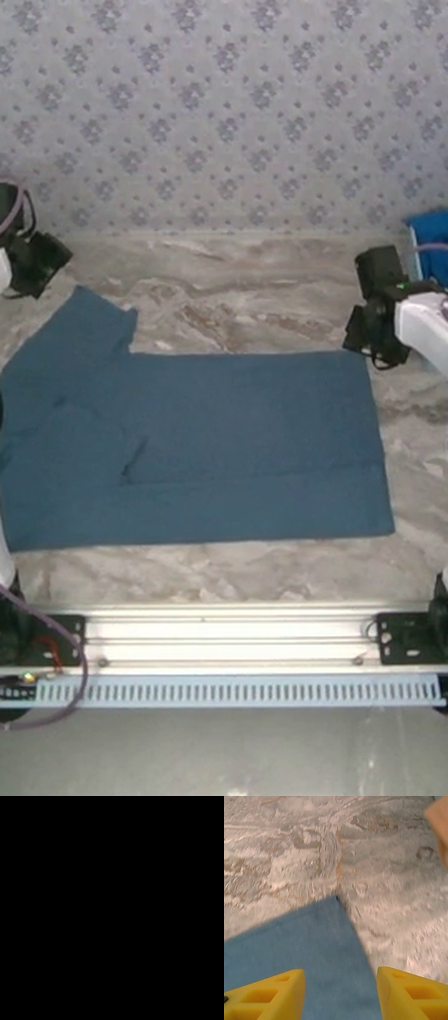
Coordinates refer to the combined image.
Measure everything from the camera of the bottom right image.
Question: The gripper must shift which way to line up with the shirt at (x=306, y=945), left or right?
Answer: Left

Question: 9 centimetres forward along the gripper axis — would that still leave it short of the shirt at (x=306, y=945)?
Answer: No

